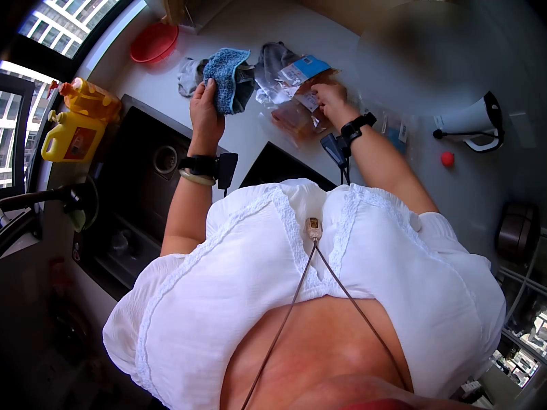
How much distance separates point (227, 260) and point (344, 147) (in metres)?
0.302

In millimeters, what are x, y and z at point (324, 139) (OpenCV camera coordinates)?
(99, -129, 393)

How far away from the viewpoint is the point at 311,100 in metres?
0.465

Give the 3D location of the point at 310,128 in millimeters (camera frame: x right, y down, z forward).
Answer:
(89, -189, 484)

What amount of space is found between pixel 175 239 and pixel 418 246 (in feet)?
1.178

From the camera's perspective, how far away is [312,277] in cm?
17.4

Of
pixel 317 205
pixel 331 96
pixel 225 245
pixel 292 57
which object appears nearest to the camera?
pixel 225 245

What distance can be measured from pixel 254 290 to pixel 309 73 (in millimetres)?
499

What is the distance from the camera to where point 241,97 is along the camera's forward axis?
371mm

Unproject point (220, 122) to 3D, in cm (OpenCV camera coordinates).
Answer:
(-10.3, -15.8, 37.5)

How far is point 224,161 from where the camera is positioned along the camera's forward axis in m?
0.383

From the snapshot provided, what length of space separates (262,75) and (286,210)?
457mm

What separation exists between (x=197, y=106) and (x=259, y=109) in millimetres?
196

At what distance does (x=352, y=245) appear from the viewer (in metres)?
0.176

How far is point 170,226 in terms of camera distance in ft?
1.134

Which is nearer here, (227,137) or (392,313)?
(392,313)

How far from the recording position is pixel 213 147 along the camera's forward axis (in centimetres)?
37.3

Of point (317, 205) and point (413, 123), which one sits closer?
point (317, 205)

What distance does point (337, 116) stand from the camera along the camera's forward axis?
14.64 inches

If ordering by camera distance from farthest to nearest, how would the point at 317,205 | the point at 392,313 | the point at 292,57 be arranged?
the point at 292,57, the point at 317,205, the point at 392,313

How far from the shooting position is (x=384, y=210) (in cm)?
18.3

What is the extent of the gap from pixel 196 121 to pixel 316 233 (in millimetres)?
286
